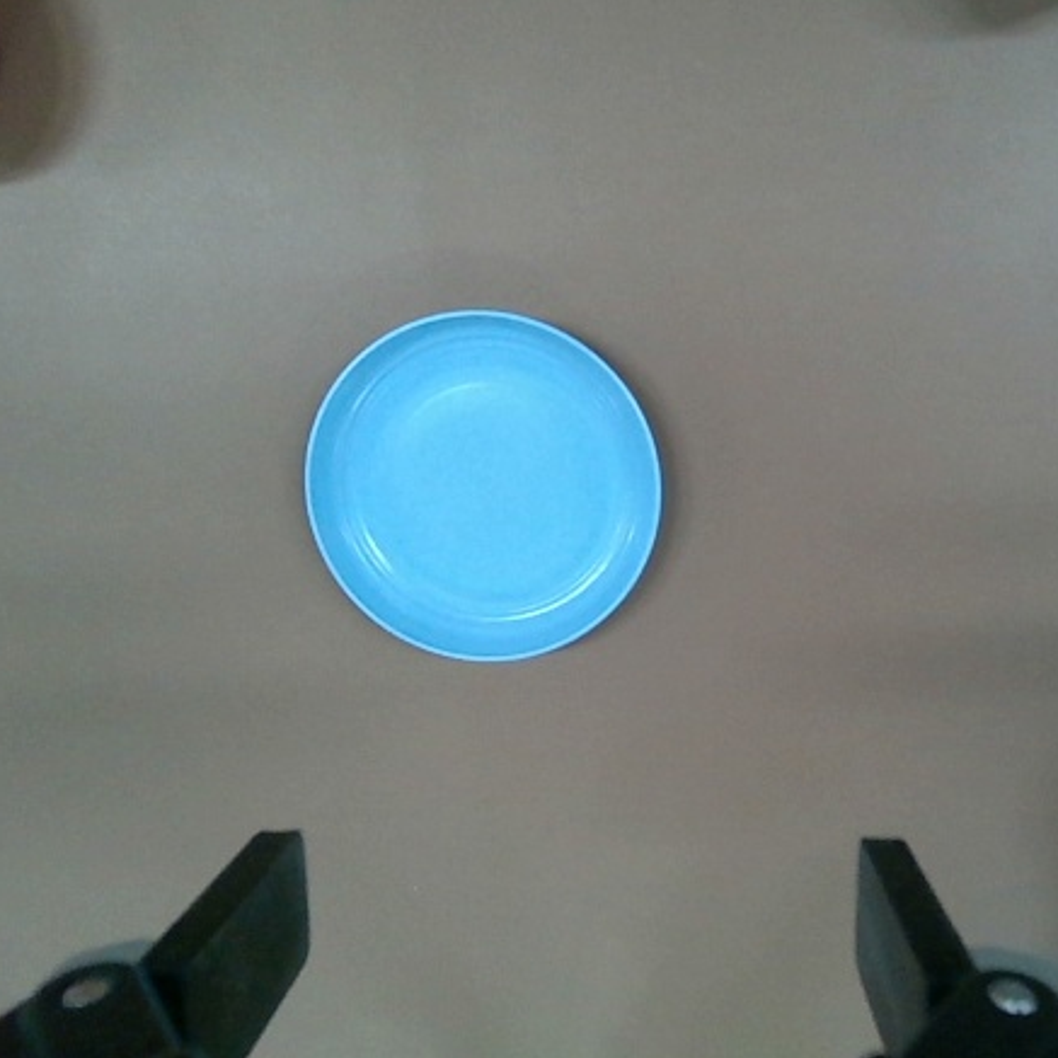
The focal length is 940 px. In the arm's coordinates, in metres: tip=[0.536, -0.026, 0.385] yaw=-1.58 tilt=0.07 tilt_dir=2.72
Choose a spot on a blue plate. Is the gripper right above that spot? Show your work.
Blue plate: pixel (483, 456)
Spot straight below the gripper: (646, 504)
Gap right in the picture ≈ -0.093 m
Gap up in the picture ≈ 0.027 m
Picture right, in the arm's axes = (cos(yaw), sin(yaw)) = (cos(-1.58), sin(-1.58)) = (-0.009, -1.000)
Picture up, in the arm's axes = (-sin(yaw), cos(yaw)) = (1.000, -0.009)
Move = gap right × picture right + gap up × picture up = -0.093 × (-0.009, -1.000) + 0.027 × (1.000, -0.009) = (0.028, 0.093) m
New position = tip + move = (0.536, -0.026) + (0.028, 0.093) = (0.564, 0.067) m
Length of the move = √(0.028² + 0.093²) = 0.097 m
Lined up (within 0.02 m)? 0.097 ≥ 0.02, so no
